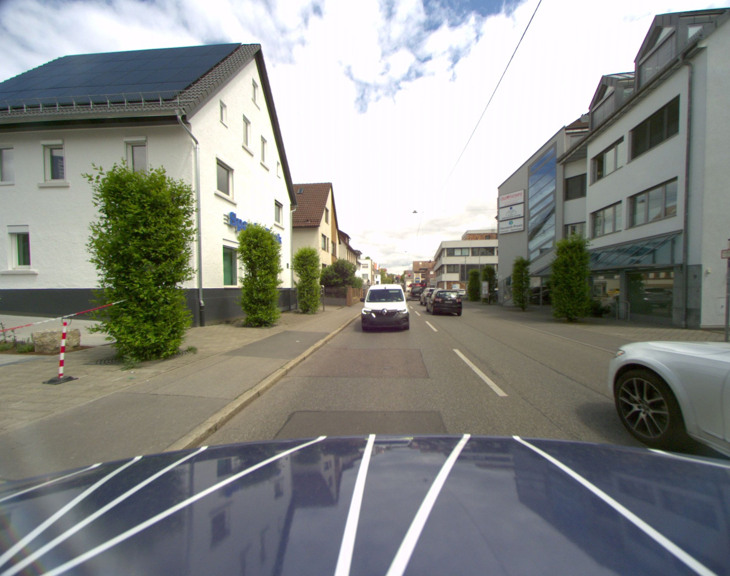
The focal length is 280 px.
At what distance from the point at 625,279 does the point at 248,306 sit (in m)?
17.5

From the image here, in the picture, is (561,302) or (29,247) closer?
(29,247)

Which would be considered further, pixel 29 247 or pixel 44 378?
pixel 29 247

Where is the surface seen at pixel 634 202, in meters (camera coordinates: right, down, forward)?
(13.08, -4.14, 13.37)

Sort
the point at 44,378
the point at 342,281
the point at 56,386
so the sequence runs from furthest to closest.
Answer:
the point at 342,281 → the point at 44,378 → the point at 56,386

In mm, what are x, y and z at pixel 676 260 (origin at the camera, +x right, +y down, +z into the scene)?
(12382, -1099, 10859)

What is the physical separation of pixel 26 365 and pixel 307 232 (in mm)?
21089

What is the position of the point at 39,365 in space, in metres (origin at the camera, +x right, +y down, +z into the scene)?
(-6.33, 1.52, 5.58)

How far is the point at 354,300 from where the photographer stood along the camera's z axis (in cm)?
2567

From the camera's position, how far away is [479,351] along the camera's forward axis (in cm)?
737

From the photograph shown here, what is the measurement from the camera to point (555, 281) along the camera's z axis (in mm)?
13092

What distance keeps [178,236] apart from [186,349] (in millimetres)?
2992

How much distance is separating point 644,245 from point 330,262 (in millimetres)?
23670

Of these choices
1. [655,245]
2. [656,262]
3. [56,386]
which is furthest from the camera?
[655,245]

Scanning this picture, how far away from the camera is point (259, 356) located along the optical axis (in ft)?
21.7

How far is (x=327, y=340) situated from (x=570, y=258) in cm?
1140

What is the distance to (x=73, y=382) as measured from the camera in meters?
4.59

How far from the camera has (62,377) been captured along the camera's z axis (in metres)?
4.82

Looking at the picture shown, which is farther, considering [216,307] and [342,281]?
[342,281]

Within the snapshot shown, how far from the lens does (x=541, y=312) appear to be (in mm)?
17930

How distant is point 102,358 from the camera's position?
603 cm

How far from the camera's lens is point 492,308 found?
22.2 meters

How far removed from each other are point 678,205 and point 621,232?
3.55m
